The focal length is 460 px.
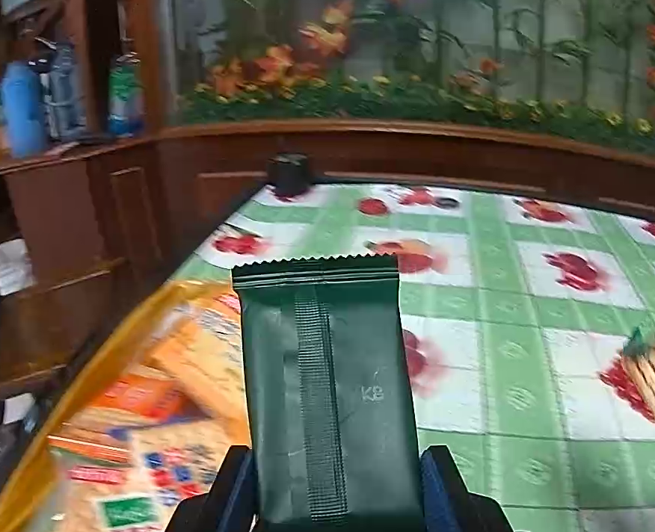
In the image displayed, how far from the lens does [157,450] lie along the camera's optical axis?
7.74 inches

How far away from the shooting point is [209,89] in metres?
1.399

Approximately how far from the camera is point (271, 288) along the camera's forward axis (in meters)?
0.134

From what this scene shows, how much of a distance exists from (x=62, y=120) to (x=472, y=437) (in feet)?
5.580

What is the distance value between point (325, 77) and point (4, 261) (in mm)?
1437

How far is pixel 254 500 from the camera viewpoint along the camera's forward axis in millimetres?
103

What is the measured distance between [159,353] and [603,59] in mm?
1517

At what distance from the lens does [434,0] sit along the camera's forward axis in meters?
1.178

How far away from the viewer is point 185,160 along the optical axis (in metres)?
1.438

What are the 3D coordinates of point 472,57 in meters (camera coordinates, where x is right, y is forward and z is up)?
(0.425, 1.251, 0.644)

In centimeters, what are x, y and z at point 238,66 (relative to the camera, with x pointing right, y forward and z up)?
(-27.5, 134.2, 63.7)

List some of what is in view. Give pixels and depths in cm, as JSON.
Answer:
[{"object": "bench", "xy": [547, 446], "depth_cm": 26.7}, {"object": "yellow tray", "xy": [9, 521], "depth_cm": 18.0}, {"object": "dark green packet", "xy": [330, 401], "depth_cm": 11.4}]

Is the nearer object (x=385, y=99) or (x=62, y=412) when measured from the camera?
(x=62, y=412)

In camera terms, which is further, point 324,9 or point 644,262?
point 324,9

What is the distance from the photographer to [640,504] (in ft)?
0.700

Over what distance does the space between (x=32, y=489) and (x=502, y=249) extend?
52.2cm

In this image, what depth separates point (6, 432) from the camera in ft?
2.500

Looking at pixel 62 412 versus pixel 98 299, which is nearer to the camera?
pixel 62 412
